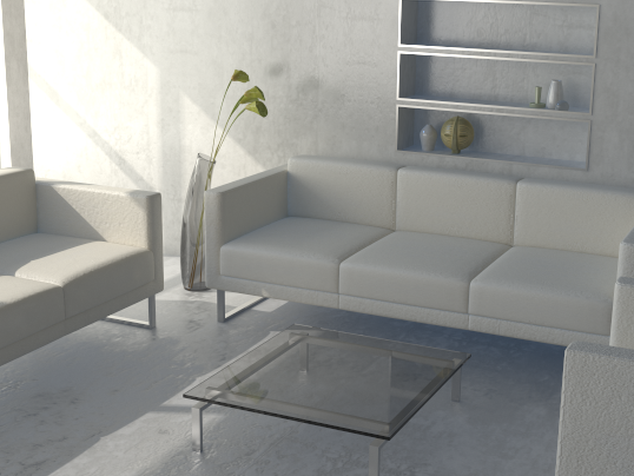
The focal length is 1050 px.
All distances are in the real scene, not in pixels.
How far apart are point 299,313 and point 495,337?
2.97ft

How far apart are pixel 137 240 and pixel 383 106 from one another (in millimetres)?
1339

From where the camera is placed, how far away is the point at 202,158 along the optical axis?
4965 mm

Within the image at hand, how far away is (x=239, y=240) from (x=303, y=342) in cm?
83

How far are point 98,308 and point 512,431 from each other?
5.61 ft

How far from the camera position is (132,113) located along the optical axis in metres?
5.65

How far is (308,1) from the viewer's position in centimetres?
504

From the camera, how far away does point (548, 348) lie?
14.4 ft

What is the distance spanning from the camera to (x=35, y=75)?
588 cm

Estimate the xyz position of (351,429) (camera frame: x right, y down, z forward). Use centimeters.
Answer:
(11, 58, 319)

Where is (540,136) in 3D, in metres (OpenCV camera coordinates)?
(1.06, -0.48, 4.89)

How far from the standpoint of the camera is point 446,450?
11.4 feet

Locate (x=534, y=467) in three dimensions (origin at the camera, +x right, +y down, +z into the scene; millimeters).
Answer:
(702, 741, 3346)

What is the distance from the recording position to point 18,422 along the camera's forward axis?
12.1 feet

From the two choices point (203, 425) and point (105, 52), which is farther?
point (105, 52)

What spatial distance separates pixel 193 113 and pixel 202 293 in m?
1.00

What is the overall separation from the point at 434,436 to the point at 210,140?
244cm

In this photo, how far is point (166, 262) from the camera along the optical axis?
5.61m

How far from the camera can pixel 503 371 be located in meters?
4.13

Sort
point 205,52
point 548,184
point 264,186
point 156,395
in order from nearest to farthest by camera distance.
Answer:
point 156,395
point 548,184
point 264,186
point 205,52

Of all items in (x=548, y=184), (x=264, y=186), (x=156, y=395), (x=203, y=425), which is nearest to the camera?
(x=203, y=425)

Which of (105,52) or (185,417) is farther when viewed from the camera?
(105,52)
